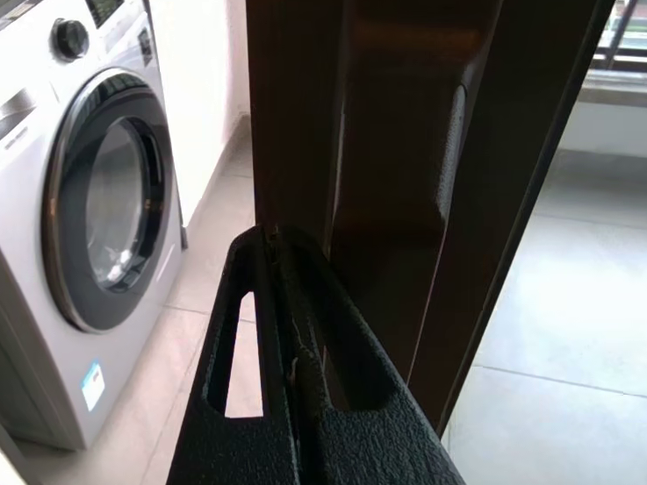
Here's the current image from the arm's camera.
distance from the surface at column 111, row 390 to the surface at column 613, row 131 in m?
~1.49 meters

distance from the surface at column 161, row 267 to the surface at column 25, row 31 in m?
~0.70 meters

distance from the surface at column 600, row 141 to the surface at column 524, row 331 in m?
~0.72 meters

